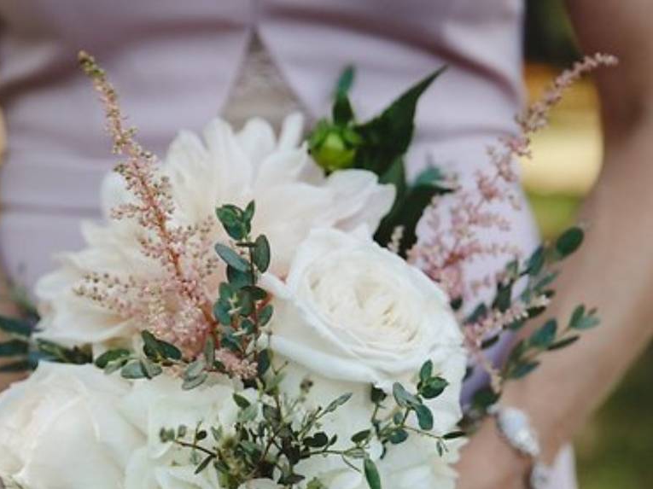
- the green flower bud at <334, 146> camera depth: 123.5 cm
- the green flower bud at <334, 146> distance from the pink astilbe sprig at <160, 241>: 17.5 cm
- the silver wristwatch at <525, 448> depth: 126.8 cm
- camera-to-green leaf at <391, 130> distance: 124.3 cm
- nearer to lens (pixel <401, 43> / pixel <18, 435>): pixel <18, 435>
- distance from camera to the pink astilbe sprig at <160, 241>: 109.1 cm
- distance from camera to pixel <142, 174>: 105.6 cm
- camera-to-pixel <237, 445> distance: 105.4 cm
